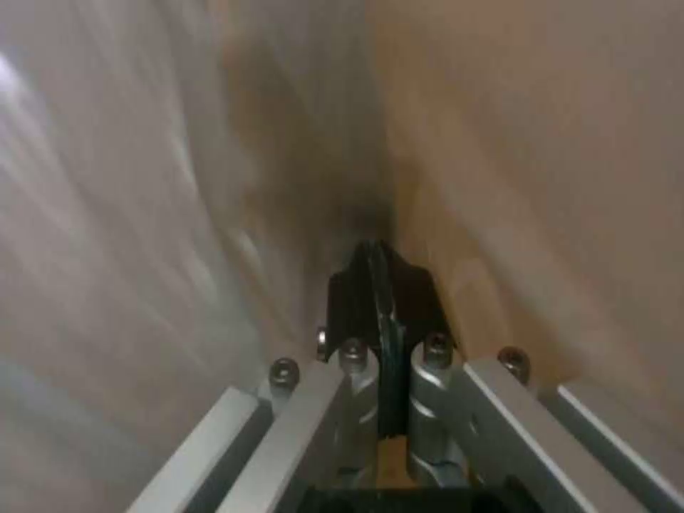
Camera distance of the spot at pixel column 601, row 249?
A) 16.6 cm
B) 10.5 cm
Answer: A
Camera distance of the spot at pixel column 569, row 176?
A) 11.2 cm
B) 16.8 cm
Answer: B
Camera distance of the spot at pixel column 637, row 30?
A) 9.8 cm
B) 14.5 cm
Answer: B
